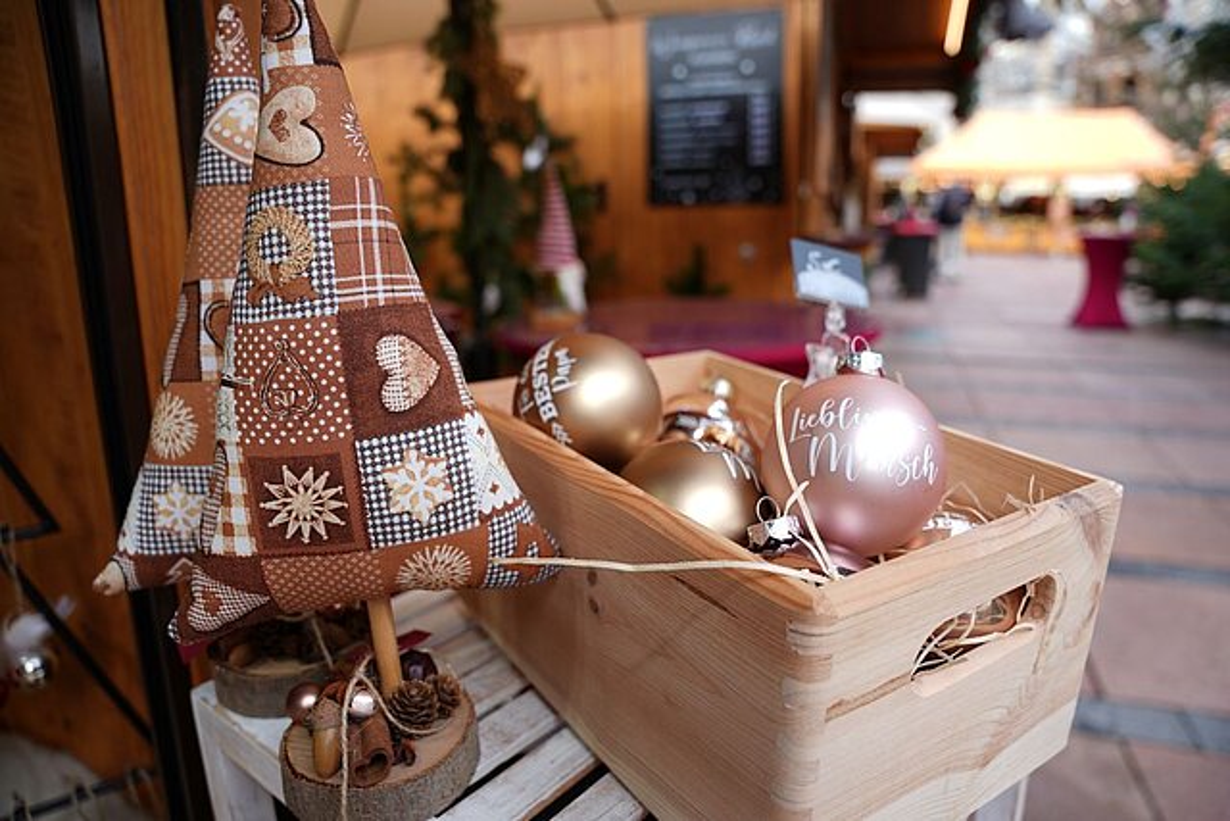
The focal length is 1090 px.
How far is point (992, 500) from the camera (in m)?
0.60
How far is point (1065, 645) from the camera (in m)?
0.56
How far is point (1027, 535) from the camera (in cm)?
50.9
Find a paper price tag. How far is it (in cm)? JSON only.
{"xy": [827, 273], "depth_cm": 70.8}
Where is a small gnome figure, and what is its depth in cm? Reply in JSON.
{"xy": [560, 248], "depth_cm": 178.0}
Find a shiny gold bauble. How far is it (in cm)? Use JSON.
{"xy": [590, 397], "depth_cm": 64.2}
